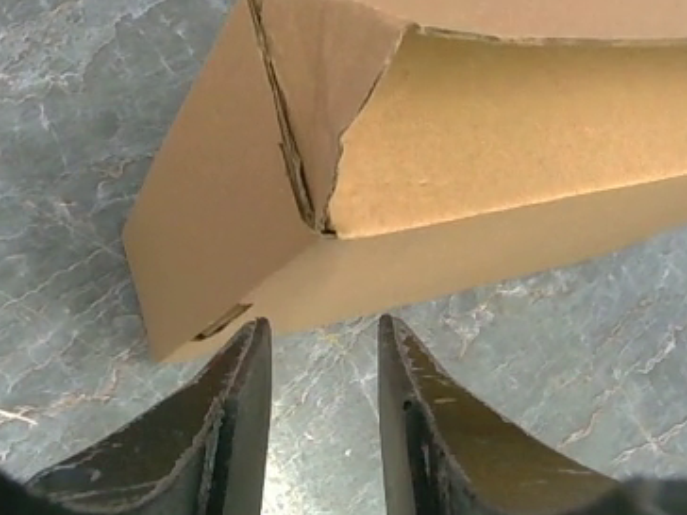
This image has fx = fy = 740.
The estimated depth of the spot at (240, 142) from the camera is 18.1 centimetres.
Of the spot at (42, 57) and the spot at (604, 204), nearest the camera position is the spot at (604, 204).
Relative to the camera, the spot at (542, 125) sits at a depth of 18.7 centimetres.
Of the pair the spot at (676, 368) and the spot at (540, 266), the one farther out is the spot at (676, 368).
